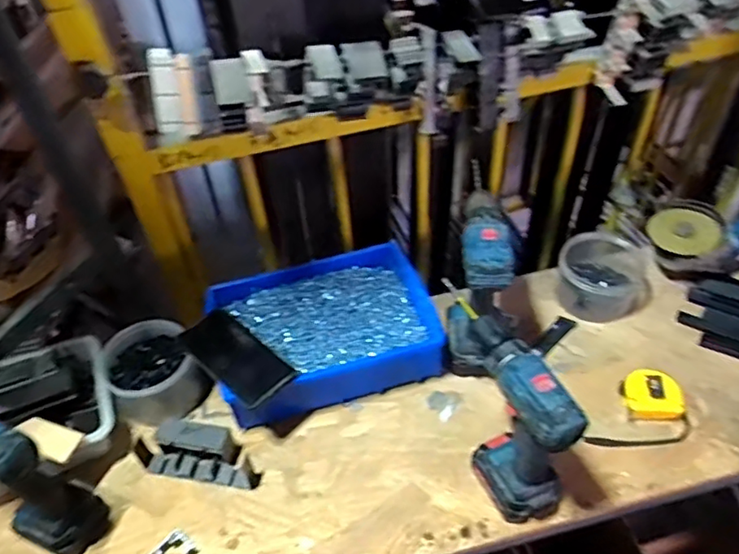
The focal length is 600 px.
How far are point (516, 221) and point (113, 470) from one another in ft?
5.369

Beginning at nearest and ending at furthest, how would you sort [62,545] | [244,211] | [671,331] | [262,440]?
[62,545] < [262,440] < [671,331] < [244,211]

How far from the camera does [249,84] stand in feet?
2.472

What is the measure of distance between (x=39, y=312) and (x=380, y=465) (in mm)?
478

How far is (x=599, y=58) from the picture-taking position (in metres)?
0.915

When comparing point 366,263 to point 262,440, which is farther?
point 366,263

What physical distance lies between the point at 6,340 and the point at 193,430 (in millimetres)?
294

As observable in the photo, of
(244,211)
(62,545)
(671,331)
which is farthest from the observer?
(244,211)

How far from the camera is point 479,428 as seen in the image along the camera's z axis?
2.570ft

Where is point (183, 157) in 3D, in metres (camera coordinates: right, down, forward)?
(-0.264, -0.169, 0.850)

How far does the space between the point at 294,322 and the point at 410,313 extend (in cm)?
16.2

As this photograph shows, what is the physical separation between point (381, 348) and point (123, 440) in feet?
1.183

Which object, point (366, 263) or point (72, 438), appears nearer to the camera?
point (72, 438)

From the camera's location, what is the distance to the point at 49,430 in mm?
701

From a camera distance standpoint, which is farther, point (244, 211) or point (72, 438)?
point (244, 211)

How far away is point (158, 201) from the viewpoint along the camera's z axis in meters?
0.900

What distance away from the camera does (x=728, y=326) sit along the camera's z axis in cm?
85.7

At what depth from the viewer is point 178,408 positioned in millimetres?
796

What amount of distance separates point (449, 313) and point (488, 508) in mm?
278

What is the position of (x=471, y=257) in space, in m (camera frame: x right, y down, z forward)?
(0.117, -0.023, 0.690)

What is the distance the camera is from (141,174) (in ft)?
2.775

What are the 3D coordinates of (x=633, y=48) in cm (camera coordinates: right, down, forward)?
(39.1, -33.9, 90.5)

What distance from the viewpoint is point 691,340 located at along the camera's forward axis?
0.857m
